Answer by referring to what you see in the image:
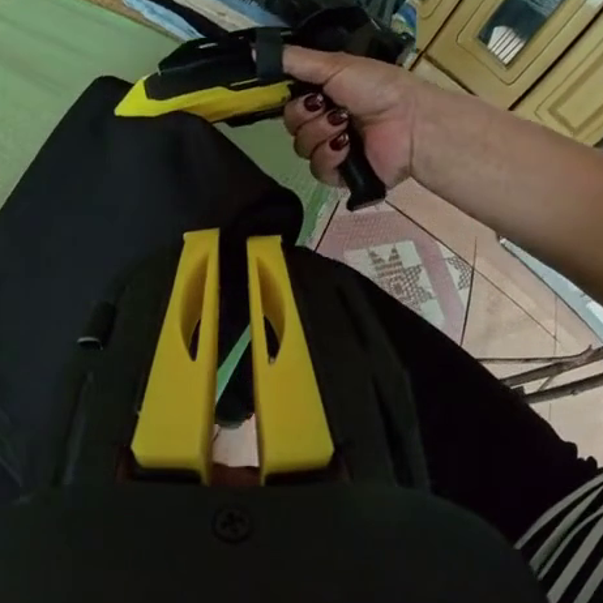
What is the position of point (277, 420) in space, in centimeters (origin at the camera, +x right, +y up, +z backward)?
(-0.4, -2.4, -7.3)

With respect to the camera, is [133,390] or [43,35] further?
[43,35]

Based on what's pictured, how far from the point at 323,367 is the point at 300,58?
0.191m

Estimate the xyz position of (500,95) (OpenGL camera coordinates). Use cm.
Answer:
(87.7, 81.7, -129.7)

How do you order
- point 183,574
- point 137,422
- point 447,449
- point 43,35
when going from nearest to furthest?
1. point 183,574
2. point 137,422
3. point 447,449
4. point 43,35

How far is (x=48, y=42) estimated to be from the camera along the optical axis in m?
0.375

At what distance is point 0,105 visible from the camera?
315 mm

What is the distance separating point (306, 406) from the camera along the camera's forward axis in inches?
3.00

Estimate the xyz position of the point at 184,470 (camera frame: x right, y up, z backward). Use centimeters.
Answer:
(-2.1, -3.2, -6.4)

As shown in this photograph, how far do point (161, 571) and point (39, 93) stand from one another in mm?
529

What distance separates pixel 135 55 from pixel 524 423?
0.649 m

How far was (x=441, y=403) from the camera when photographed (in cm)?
28.3

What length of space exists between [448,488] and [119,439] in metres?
0.266

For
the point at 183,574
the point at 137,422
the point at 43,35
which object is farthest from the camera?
the point at 43,35

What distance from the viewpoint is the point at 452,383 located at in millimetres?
292

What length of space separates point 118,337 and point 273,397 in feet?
0.129

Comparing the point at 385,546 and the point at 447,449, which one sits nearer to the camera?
the point at 385,546

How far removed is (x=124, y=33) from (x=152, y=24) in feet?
0.199

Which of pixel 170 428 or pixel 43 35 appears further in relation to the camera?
pixel 43 35

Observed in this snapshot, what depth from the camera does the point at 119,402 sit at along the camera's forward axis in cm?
6.9

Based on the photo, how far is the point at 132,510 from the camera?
0.050 meters

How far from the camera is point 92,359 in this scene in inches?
2.95

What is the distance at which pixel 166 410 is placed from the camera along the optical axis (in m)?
0.071
